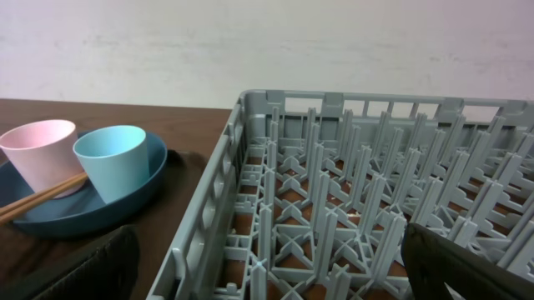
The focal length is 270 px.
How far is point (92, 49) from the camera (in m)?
0.582
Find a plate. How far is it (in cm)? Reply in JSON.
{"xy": [54, 224], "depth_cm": 26.6}
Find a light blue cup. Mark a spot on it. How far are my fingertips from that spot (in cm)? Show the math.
Where the fingertips would meet: at (263, 248), depth ≈ 9.5 cm
Light blue cup: at (112, 163), depth ≈ 28.4 cm
Ahead = object depth − fingertip depth = 28.4 − 9.5 = 18.9 cm
Right of the fingertips ≈ -16.1 cm
Down from the fingertips ≈ -1.9 cm
Straight-line distance = √(ahead² + right² + down²) = √(18.9² + (-16.1)² + (-1.9)²) = 24.9 cm
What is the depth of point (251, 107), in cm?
43.7
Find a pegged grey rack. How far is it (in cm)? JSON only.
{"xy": [321, 177], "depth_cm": 26.3}
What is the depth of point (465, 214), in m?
0.331
